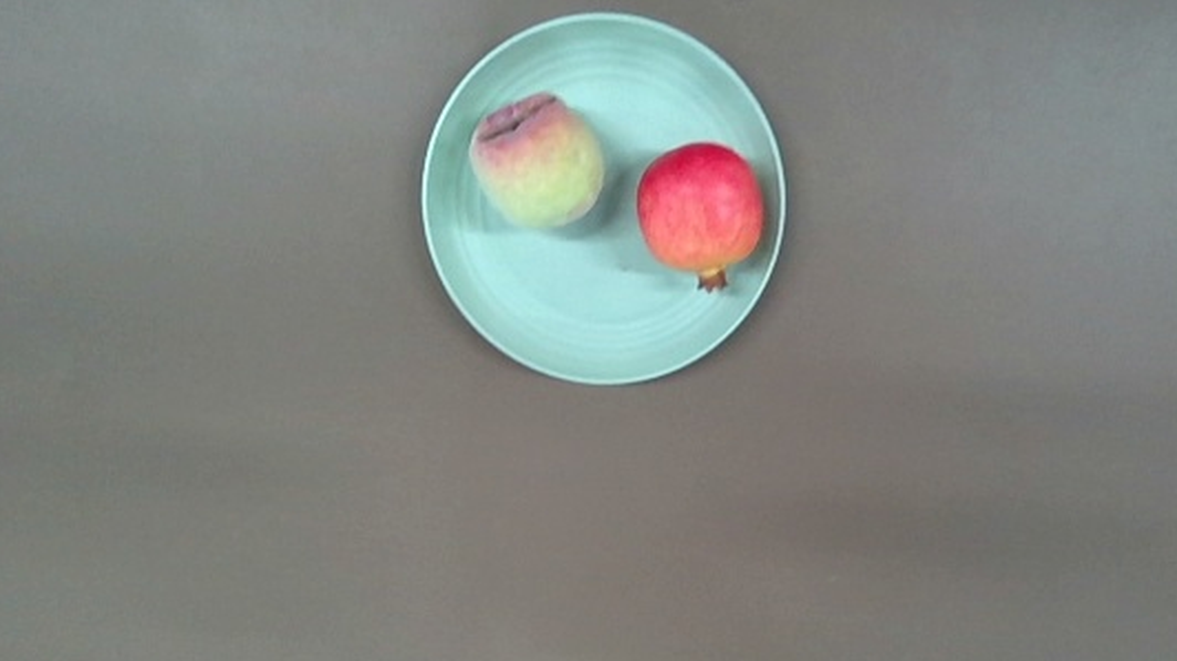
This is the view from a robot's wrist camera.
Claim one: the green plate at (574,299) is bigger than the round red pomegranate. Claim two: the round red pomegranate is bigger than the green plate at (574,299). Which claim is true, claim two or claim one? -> Claim one.
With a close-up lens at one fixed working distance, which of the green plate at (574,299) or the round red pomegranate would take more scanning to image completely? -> The green plate.
